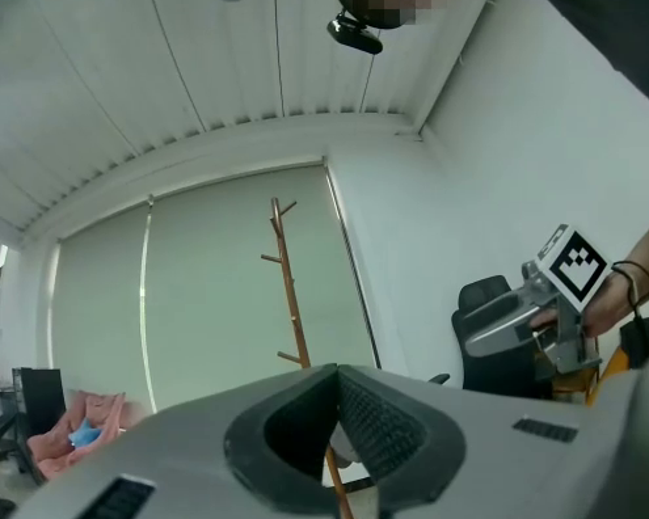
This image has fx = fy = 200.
Input: Looking from the camera, how much further away is the spot at pixel [432, 271] than the stand near [293, 302]?
Output: around 2.0 ft
Input: I'd like to know how much farther the spot at pixel [184, 362] is than the spot at pixel [508, 165] from where the camera is.
Output: around 0.8 ft
Input: If you measured straight from the stand near [293, 302] to the spot at pixel [272, 292] with a ruler, what would you get?
Output: around 2.6 ft
Input: How far does the camera sit from the spot at pixel [418, 341]?
Output: around 4.0 ft
